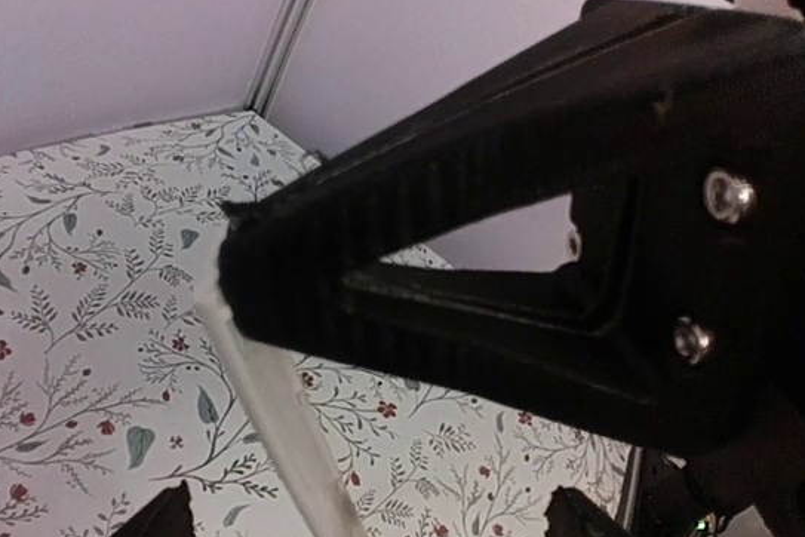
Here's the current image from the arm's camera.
Need the vertical delta between the gripper's pointing axis and the plain white cover strip at <263, 373> in gripper coordinates.
[a] down by 42 millimeters [b] up by 42 millimeters
b
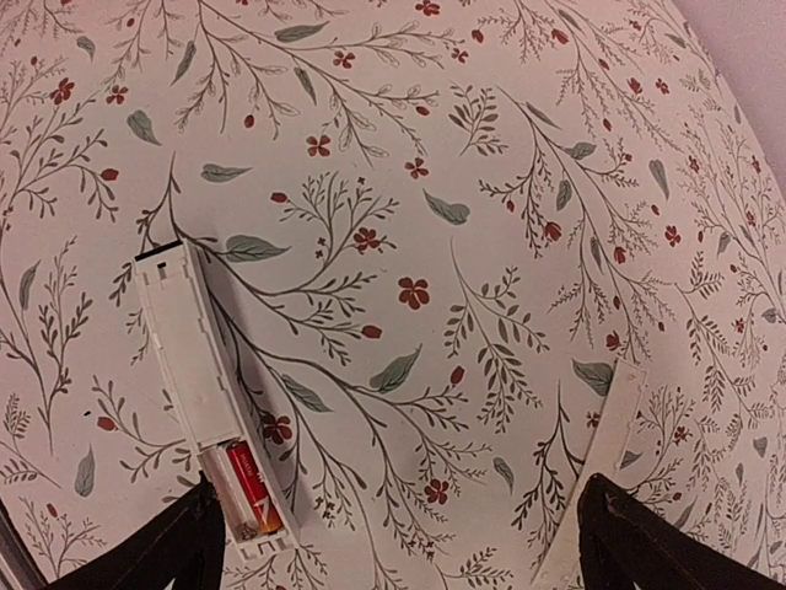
Need the vertical delta between the gripper's pointing axis and the plain white cover strip in gripper coordinates.
[a] down by 154 millimeters [b] up by 154 millimeters
a
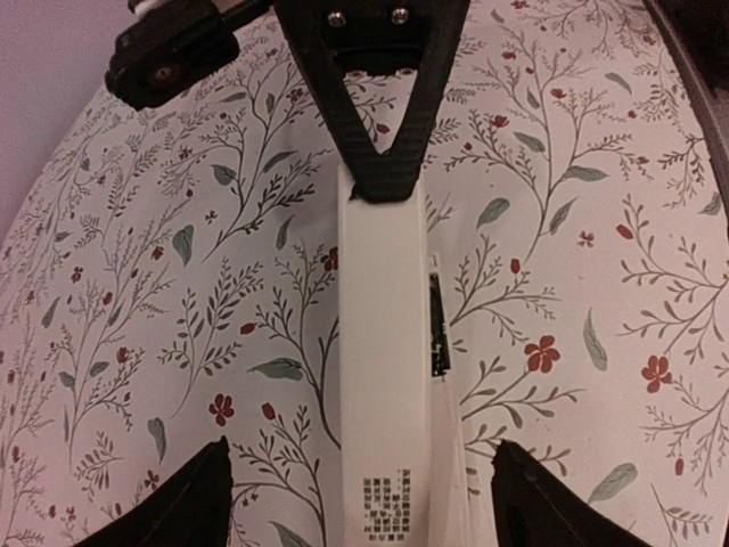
Need the vertical delta between the gripper's pointing axis and the plain white cover strip at <385, 381> in gripper coordinates.
Up by 8 millimeters
